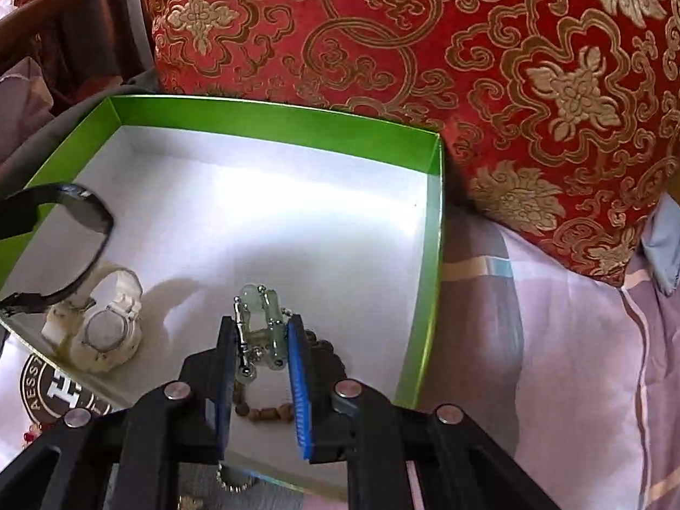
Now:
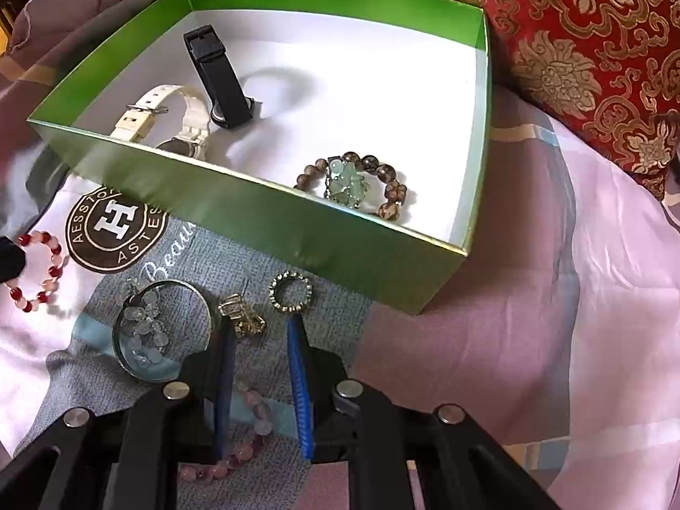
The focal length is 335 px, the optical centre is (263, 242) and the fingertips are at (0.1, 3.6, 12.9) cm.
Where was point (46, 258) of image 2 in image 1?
[7, 417]
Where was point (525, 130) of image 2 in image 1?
[477, 264]
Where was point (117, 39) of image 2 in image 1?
[39, 181]
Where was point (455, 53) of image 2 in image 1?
[405, 179]
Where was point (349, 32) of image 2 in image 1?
[287, 158]
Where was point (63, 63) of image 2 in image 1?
out of view
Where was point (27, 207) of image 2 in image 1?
out of view
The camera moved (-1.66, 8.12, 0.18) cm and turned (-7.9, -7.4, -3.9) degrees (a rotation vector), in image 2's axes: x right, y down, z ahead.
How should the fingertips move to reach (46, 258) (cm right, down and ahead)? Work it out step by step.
Match in image 1: (7, 417)
Lens distortion: too large to triangulate
Depth by eye ≈ 21.1 cm
Right of the camera ≈ -16.2 cm
Down from the camera ≈ 1.2 cm
From the fingertips = (right, down, depth) - fingertips = (-16.2, 1.2, 21.1) - (0.1, 3.6, 12.9) = (-16.3, -2.4, 8.2) cm
Between the fingers? no
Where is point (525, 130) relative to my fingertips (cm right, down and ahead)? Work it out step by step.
Match in image 1: (477, 264)
Lens distortion: too large to triangulate
Depth by eye ≈ 17.8 cm
Right of the camera ≈ 19.1 cm
Down from the camera ≈ -8.1 cm
From the fingertips = (right, down, depth) - fingertips = (19.1, -8.1, 17.8) - (0.1, 3.6, 12.9) = (19.0, -11.7, 4.9) cm
Between the fingers? no
